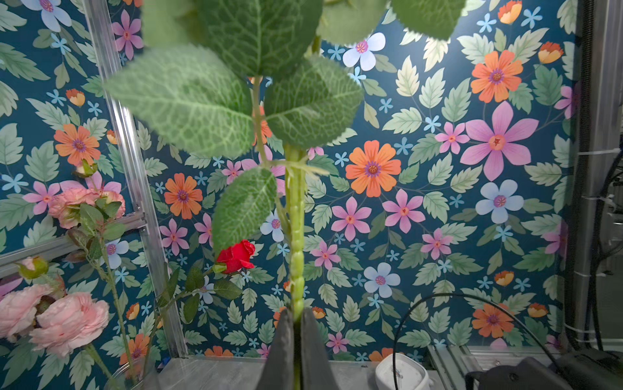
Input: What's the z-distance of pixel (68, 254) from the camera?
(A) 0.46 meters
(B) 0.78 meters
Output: (A)
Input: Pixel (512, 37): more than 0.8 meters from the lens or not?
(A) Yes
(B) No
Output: (B)
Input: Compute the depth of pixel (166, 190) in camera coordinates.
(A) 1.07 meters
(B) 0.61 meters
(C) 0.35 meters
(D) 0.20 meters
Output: (B)
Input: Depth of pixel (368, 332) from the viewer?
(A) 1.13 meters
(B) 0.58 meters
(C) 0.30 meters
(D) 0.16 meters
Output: (B)
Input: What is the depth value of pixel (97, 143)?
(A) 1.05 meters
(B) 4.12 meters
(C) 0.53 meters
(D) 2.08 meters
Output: (C)
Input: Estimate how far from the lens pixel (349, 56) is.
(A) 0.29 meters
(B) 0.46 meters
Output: (B)
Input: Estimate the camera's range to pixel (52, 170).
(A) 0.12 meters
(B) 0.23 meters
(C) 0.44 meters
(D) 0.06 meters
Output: (C)
